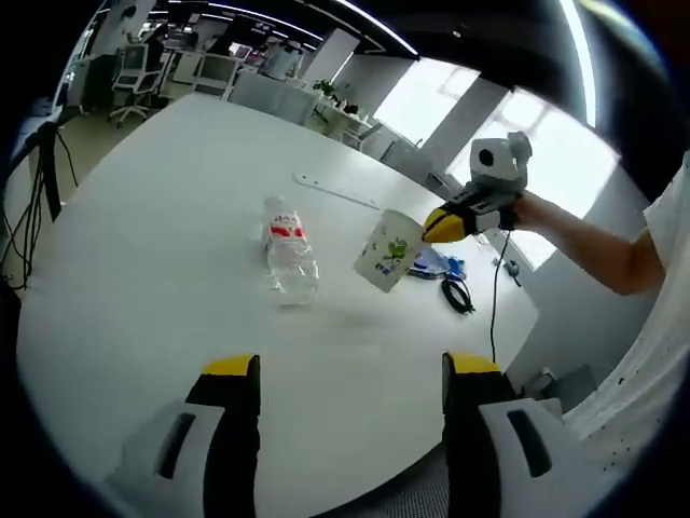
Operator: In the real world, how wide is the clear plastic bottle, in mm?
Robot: 55
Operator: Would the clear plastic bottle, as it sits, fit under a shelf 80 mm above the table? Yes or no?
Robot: Yes
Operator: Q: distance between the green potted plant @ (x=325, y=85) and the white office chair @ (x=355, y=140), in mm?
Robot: 1184
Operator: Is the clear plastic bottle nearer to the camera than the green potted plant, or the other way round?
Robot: clear plastic bottle
